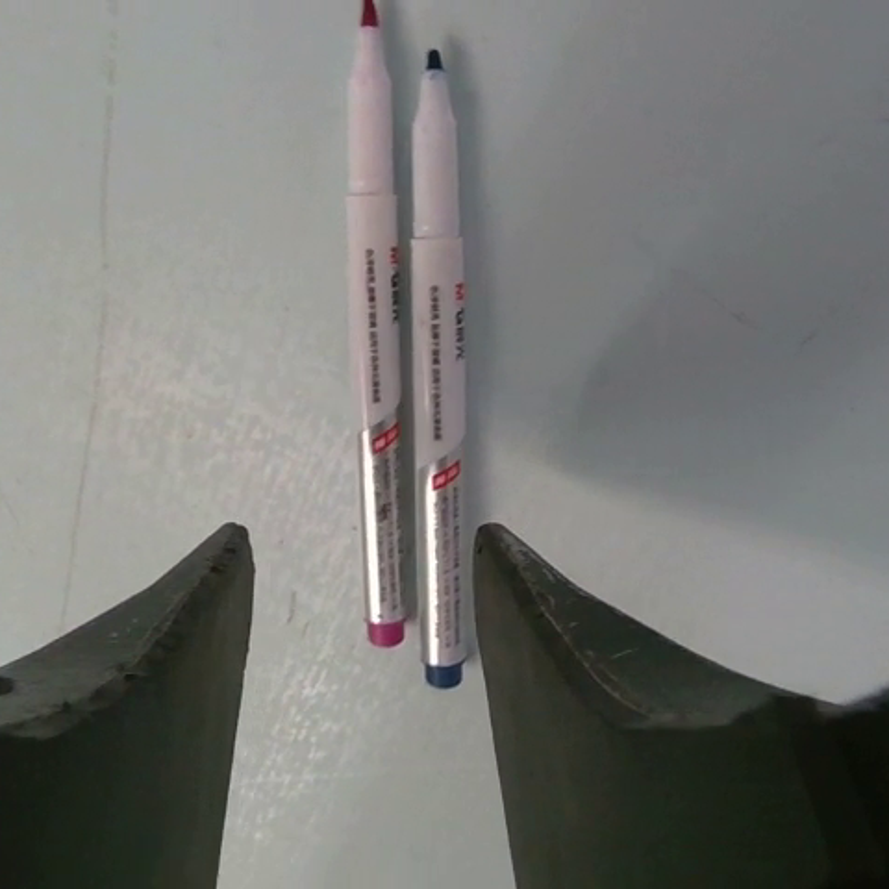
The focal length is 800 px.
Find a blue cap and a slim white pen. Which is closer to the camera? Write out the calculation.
Blue cap: at (441, 676), depth ≈ 18.2 cm
Slim white pen: at (436, 184), depth ≈ 14.8 cm
Depths: 14.8 < 18.2
Closer to the camera: slim white pen
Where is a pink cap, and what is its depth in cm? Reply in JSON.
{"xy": [388, 634], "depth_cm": 18.0}
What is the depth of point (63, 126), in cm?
18.1
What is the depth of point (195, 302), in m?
0.183
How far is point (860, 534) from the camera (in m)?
0.145
